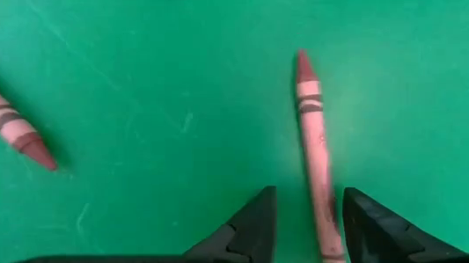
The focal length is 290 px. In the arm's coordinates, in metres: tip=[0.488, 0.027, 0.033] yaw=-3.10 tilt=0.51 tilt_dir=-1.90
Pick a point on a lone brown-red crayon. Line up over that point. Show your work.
Lone brown-red crayon: at (314, 159)
Going straight down, the gripper lands at: (303, 200)
Gap right in the image ≈ 0.003 m
Gap up in the image ≈ 0.015 m
Image right, in the arm's axes = (cos(yaw), sin(yaw)) = (cos(-3.10), sin(-3.10)) = (-0.999, -0.042)
Image up, in the arm's axes = (-sin(yaw), cos(yaw)) = (0.042, -0.999)
Move = gap right × image right + gap up × image up = 0.003 × (-0.999, -0.042) + 0.015 × (0.042, -0.999) = (-0.002, -0.015) m
Target = tip + move = (0.488, 0.027) + (-0.002, -0.015) = (0.486, 0.012) m
Distance to move = √((-0.002)² + (-0.015)²) = 0.015 m
Lined up before the move (within 0.02 m)? 0.015 < 0.02, so yes
